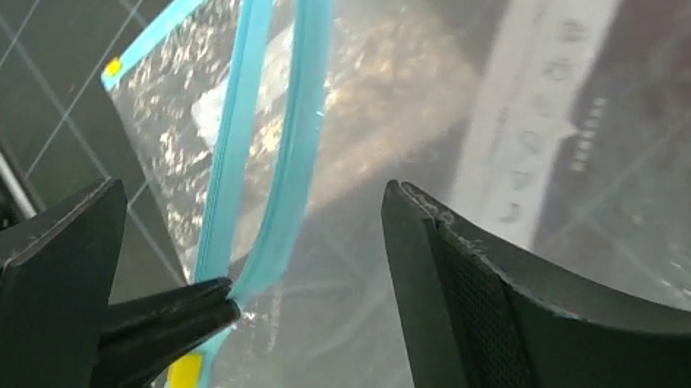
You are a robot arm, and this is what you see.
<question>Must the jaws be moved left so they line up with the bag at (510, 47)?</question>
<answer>nope</answer>
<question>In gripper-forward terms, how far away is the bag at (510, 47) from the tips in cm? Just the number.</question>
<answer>13.7</answer>
